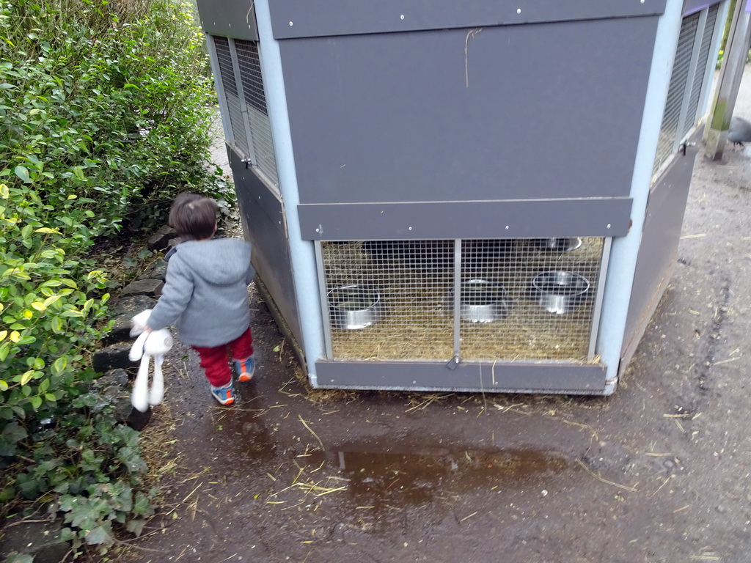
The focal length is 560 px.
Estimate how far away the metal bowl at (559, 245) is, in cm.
368.4
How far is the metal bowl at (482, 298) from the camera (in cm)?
339.6
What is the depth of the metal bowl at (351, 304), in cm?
343.2
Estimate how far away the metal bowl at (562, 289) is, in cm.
337.9
